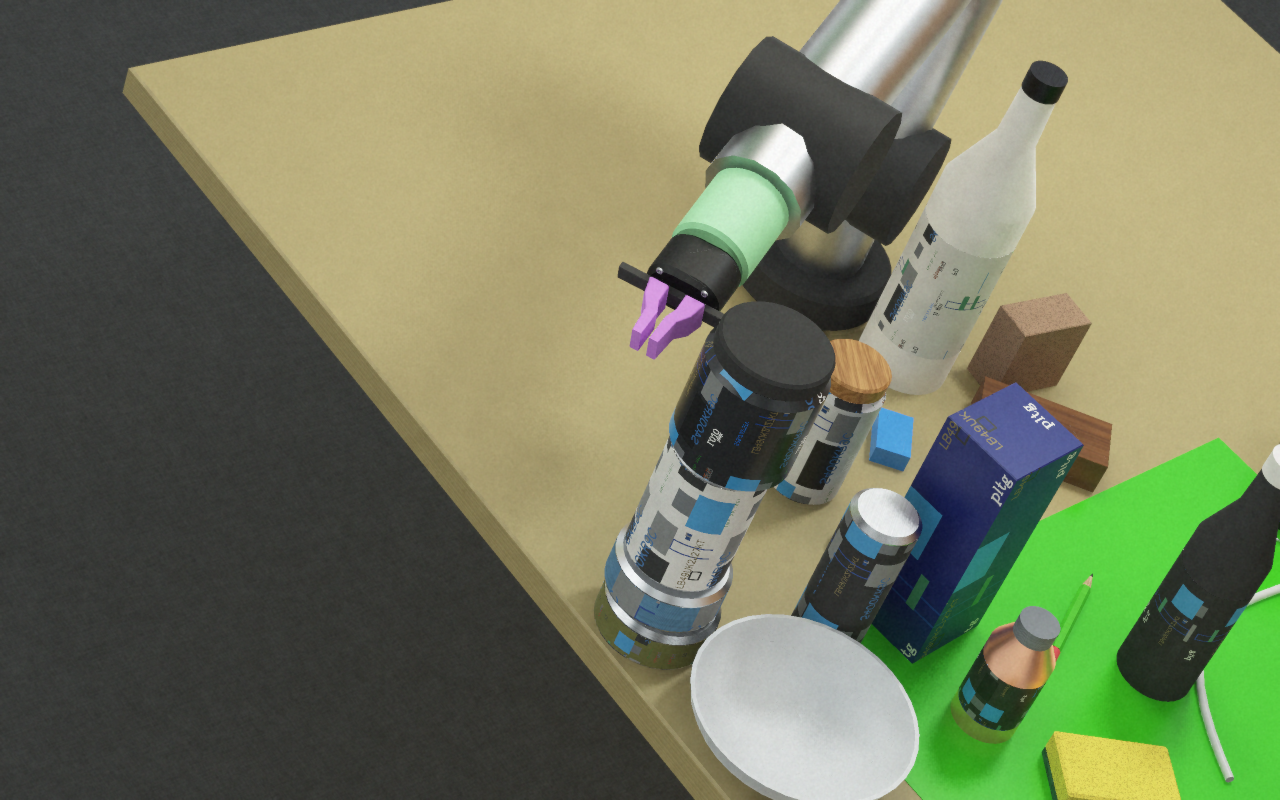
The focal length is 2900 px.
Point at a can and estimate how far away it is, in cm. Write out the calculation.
Location: (861, 562)
Endpoints: (829, 625), (898, 494)
Size in the image = √((898 − 829)² + (625 − 494)²) = 148 px
Actual size ≈ 10.7 cm
Depth = focal length × actual size ÷ size in the image = 2900 × 10.7 ÷ 148 = 209.7 cm
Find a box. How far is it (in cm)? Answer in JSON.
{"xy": [1030, 342], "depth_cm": 229.5}
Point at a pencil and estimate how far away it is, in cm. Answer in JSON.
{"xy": [1072, 615], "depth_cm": 216.5}
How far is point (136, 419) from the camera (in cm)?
289.1
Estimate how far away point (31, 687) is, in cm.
261.5
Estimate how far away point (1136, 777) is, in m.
2.042
